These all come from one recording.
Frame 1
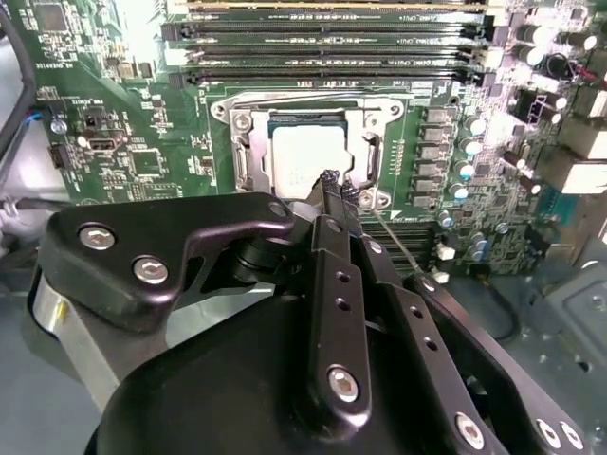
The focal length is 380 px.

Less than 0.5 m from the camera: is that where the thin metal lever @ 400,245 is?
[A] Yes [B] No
A
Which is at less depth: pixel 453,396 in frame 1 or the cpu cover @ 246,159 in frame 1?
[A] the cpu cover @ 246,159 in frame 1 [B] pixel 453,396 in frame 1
B
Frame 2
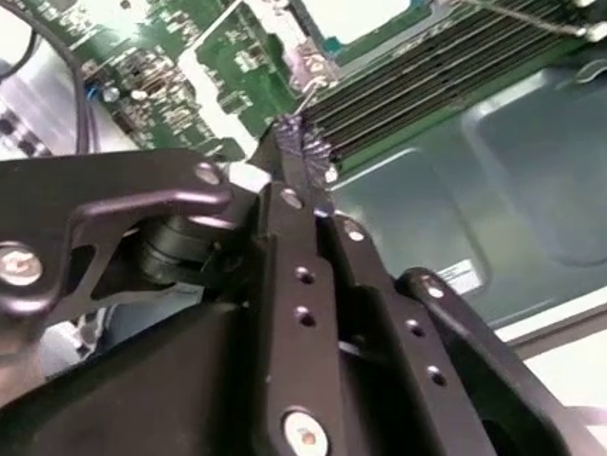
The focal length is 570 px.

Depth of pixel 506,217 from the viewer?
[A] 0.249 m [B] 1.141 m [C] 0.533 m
A
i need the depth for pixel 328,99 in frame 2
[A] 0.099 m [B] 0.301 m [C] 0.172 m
B
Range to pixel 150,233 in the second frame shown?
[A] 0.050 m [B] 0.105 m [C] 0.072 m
B
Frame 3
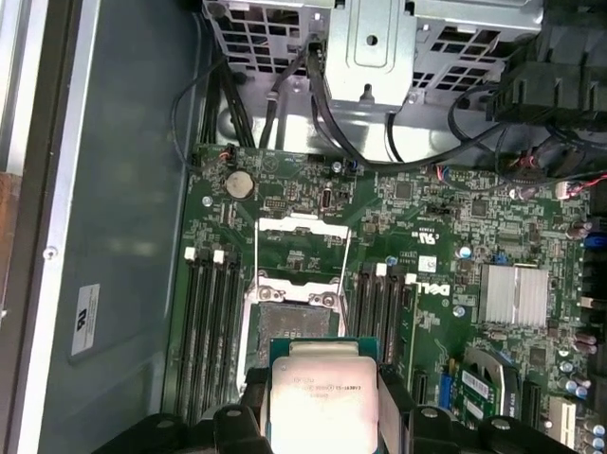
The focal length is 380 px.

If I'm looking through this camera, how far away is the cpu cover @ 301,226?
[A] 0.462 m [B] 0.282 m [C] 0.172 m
B
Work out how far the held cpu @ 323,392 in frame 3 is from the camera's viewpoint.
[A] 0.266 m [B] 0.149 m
B
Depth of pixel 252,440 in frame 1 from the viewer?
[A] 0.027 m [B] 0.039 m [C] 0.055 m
C
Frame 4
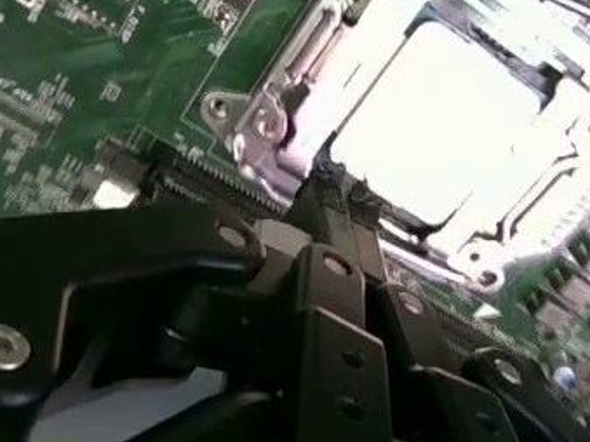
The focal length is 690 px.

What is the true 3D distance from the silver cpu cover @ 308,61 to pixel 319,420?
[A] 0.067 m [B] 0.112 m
B
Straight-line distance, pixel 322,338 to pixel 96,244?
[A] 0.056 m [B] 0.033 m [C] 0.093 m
B
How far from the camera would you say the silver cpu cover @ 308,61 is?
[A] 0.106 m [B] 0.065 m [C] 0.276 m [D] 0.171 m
D
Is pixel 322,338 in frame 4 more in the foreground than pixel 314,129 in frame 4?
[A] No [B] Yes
B
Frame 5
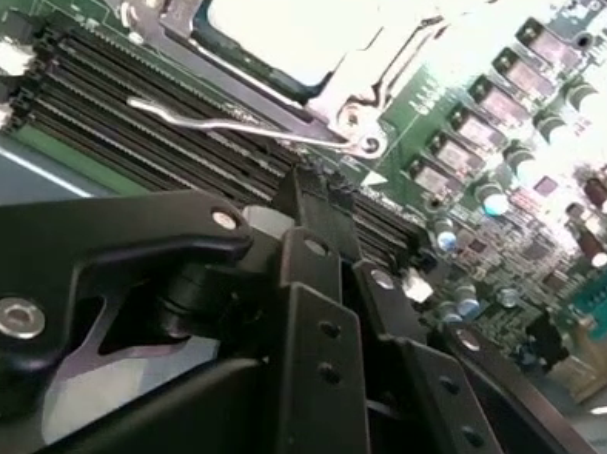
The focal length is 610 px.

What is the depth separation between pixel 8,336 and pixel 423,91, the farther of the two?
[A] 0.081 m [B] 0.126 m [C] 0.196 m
B
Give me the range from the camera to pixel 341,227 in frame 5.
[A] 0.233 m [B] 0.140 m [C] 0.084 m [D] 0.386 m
B
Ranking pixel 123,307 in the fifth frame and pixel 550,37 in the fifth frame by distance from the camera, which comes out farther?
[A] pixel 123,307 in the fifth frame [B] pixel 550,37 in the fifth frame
B
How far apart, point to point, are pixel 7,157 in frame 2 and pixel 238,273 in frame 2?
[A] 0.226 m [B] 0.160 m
B
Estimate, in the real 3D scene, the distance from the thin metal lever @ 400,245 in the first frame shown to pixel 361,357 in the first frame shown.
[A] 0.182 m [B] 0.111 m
A
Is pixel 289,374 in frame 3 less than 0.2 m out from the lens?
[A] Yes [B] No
A
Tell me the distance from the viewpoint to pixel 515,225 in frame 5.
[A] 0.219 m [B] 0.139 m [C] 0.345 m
A
